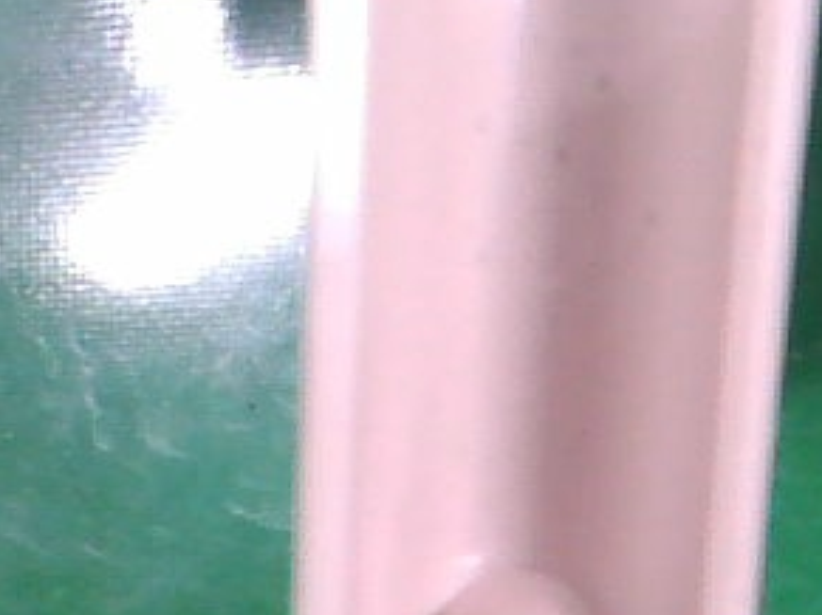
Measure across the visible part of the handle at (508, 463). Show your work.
Physical size ≈ 3.3 cm
Edge pixels: (303, 458), (769, 471)
Apparent size = √((769 − 303)² + (471 − 458)²) = 466 px
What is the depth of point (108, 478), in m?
0.189
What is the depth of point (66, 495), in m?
0.190
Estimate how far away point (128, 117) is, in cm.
16.6
